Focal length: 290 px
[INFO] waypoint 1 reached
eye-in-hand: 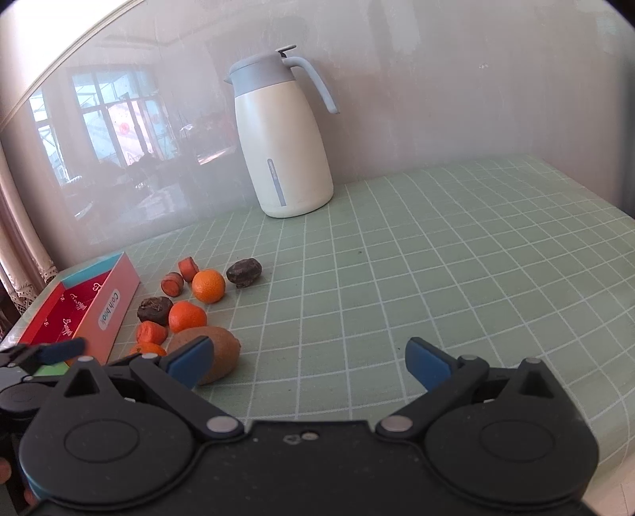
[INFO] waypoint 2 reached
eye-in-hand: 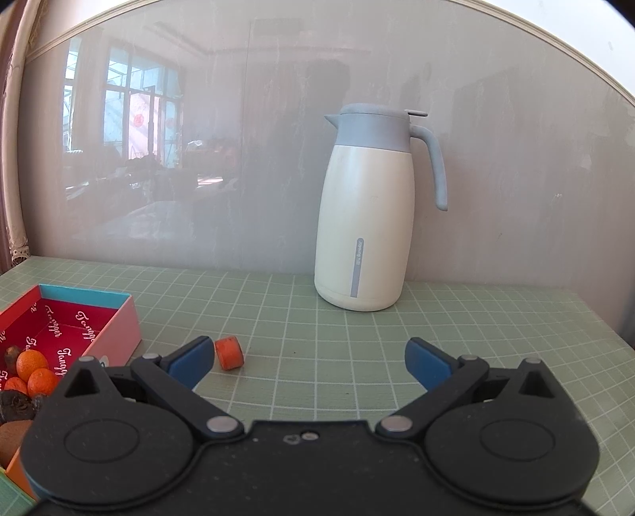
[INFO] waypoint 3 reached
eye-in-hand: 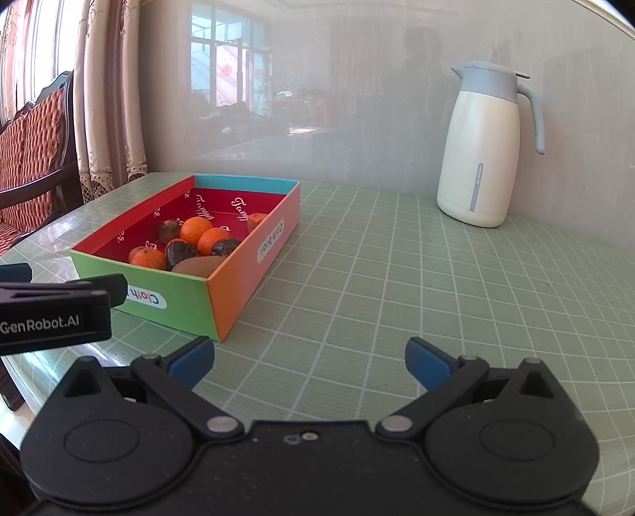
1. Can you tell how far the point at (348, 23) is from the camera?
41.8 centimeters
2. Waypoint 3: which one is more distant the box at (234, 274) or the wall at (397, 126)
The wall
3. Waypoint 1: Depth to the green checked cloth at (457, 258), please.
28.0 centimeters
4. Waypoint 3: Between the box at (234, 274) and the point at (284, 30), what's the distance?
55.0 centimeters
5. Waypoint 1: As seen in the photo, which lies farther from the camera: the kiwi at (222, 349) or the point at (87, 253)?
The point at (87, 253)
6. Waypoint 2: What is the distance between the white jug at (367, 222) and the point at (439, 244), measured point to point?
20.6 centimeters
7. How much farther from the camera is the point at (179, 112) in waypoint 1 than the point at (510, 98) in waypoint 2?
11.4 centimeters
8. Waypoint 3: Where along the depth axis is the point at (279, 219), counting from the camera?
30.4 centimeters
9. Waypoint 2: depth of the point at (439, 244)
48.0 centimeters
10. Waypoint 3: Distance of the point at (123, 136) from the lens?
62.0 centimeters
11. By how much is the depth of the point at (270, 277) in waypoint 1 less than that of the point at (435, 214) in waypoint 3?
10.9 centimeters
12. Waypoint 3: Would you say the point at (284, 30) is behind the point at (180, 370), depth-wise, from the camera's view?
Yes
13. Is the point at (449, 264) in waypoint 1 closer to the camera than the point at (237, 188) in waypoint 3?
Yes
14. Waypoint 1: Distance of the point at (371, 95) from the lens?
46.6 centimeters
